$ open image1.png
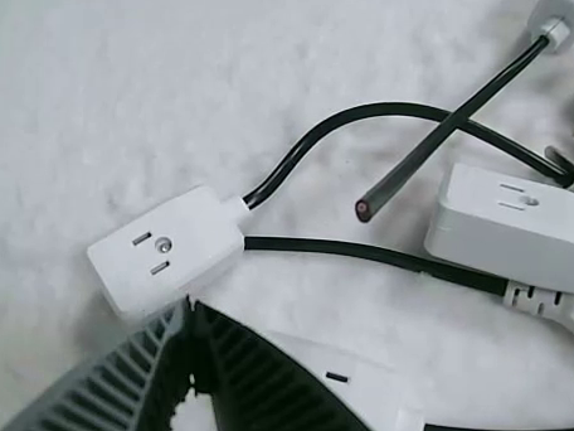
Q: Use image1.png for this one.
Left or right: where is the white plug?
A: left
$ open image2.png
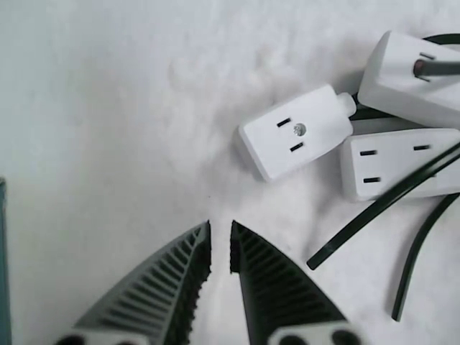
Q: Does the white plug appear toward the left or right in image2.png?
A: right
